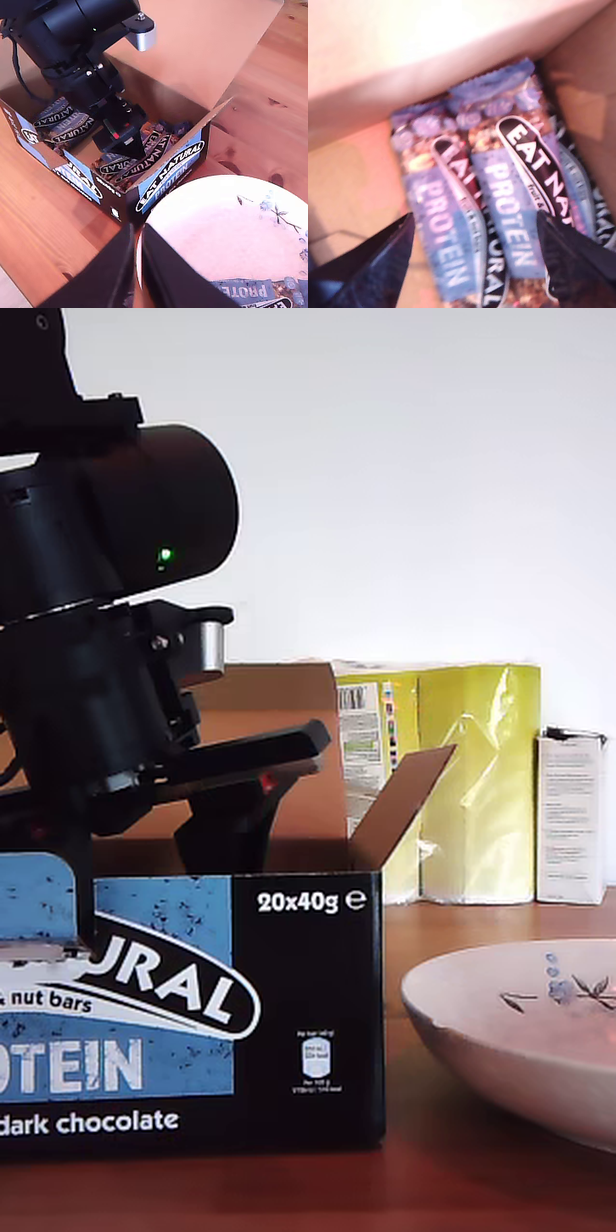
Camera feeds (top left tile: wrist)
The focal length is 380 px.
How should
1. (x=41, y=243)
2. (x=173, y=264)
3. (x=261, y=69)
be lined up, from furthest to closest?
1. (x=261, y=69)
2. (x=41, y=243)
3. (x=173, y=264)

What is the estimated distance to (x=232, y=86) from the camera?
0.580 m

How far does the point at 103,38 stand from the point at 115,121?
7.7 cm

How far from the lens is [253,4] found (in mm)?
451

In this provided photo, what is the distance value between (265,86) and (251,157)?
137 mm

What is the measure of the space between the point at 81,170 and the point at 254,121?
260 millimetres

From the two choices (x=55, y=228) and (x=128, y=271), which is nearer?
(x=128, y=271)

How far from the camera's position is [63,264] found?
41.4 cm

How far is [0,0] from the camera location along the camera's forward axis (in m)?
0.283

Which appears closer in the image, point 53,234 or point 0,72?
point 53,234

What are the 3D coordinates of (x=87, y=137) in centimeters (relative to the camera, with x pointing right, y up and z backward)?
(-9.1, 2.3, -52.0)

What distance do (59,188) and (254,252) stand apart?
242 mm

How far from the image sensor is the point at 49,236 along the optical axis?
0.436 meters

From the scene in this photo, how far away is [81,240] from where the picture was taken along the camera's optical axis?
43.2 cm

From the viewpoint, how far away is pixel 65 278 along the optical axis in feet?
1.326

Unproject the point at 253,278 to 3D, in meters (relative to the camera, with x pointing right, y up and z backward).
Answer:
(0.098, -0.124, -0.389)

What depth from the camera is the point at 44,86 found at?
547 mm

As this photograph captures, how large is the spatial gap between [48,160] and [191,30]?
0.755 ft

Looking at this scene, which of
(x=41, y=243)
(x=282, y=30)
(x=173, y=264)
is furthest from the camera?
(x=282, y=30)

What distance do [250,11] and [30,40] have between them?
0.259 meters

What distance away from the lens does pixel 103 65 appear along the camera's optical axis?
36.7cm

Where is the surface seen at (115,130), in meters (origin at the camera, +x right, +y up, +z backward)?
(-0.037, 0.022, -0.364)
